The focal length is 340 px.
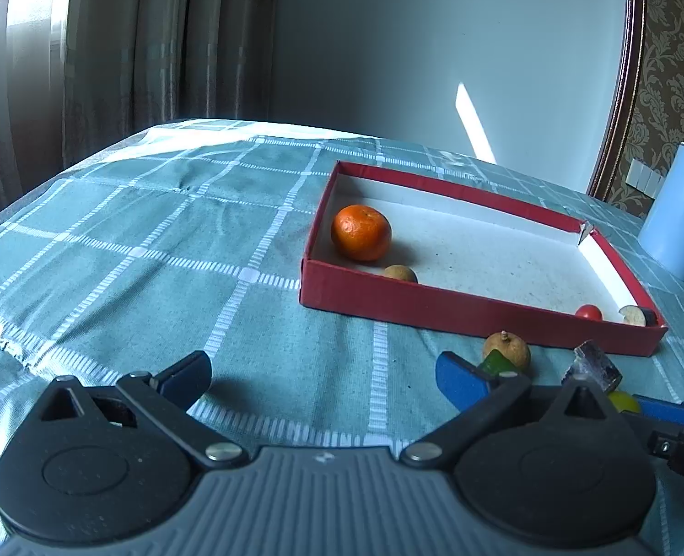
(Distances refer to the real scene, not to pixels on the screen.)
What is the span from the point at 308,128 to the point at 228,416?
0.577 metres

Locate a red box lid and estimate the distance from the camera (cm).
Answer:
(425, 301), 19.0 cm

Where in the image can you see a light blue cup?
(674, 219)

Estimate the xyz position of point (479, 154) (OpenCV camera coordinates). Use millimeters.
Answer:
(482, -423, 1064)

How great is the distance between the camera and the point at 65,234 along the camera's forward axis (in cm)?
22.5

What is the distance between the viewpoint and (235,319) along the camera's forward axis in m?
0.189

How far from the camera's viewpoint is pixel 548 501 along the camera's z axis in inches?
1.62

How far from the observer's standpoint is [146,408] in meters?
0.071

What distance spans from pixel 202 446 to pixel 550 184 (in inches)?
30.16

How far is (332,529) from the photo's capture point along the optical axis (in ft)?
0.138

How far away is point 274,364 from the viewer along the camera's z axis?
0.169m

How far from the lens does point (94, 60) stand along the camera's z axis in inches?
20.72

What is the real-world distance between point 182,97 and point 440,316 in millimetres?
980

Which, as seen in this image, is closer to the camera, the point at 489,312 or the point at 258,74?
the point at 489,312

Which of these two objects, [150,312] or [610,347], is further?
[610,347]

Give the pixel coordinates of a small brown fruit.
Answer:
(401, 272)

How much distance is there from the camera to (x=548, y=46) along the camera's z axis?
2.526 feet

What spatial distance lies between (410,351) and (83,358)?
0.600 feet

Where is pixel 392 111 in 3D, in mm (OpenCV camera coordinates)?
(182, -580, 1090)

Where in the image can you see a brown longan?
(507, 351)

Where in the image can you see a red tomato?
[589,312]

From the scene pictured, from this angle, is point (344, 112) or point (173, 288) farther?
point (344, 112)
